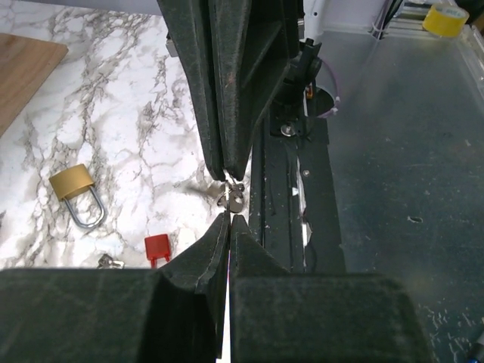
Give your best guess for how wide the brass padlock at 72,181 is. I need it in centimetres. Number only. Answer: 4.6
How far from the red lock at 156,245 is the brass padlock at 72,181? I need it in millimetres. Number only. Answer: 178
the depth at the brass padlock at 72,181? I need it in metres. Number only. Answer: 0.466
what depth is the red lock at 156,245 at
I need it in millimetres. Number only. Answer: 423
